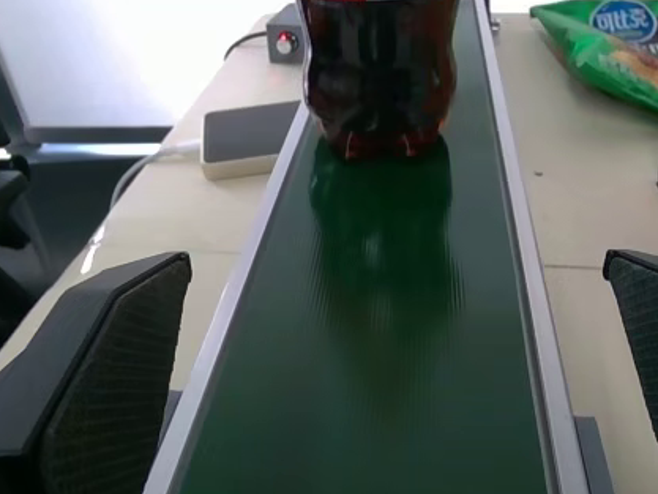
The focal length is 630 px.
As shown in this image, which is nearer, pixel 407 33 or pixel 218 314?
pixel 218 314

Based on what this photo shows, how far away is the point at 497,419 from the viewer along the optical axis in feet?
0.480

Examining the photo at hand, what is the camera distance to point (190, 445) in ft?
0.483

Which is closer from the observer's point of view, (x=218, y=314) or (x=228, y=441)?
(x=228, y=441)

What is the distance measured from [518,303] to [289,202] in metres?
0.090

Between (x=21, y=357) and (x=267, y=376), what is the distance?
0.099 meters

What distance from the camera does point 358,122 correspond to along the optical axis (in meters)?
0.239

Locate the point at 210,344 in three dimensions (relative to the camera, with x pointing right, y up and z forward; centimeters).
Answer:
(-3.2, -2.6, 17.2)

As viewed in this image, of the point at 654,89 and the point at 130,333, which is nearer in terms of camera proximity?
the point at 130,333

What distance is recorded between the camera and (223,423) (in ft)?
0.499

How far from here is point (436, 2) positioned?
0.218 metres

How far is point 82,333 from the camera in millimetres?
70

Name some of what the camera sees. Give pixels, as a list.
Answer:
- green crisp bag [616, 38]

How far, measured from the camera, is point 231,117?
44.3 cm

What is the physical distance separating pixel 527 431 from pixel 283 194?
122 millimetres

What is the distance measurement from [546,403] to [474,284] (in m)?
0.044

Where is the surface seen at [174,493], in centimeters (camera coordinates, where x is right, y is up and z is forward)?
(-3.3, -5.3, 13.8)

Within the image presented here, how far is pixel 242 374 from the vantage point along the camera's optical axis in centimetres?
16.3
